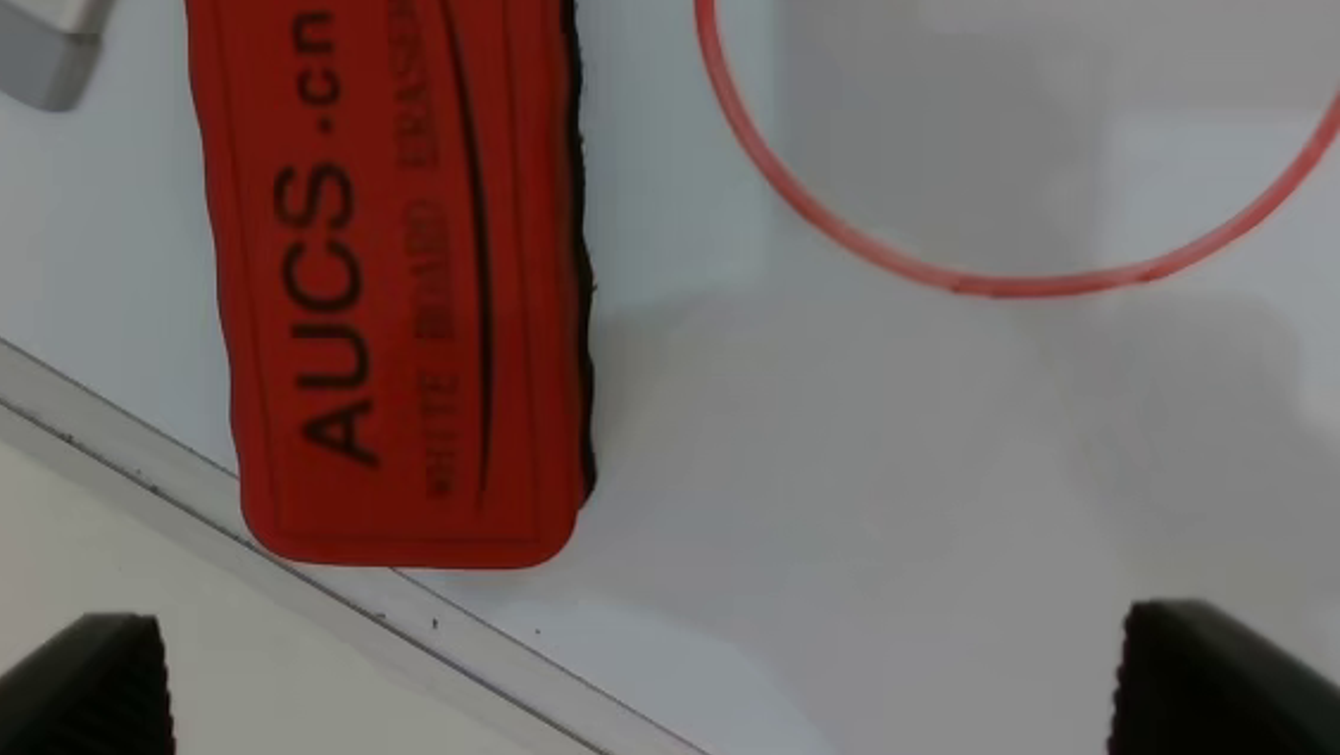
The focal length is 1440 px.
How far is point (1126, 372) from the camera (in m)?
0.234
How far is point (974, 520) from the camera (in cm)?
24.4
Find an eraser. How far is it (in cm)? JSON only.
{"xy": [384, 48], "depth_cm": 21.4}
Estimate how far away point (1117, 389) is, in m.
0.235
